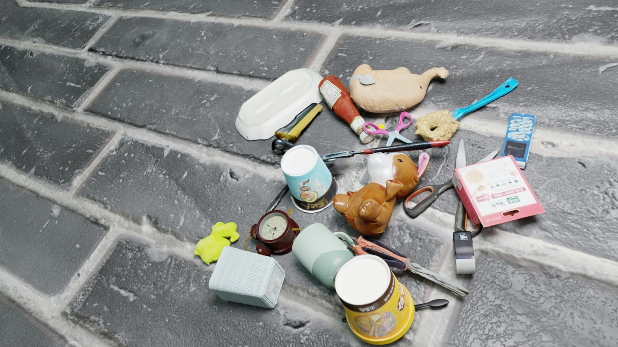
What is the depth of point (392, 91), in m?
0.98
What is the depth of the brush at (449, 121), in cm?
95.3
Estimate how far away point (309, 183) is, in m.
0.87
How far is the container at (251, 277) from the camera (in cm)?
85.2
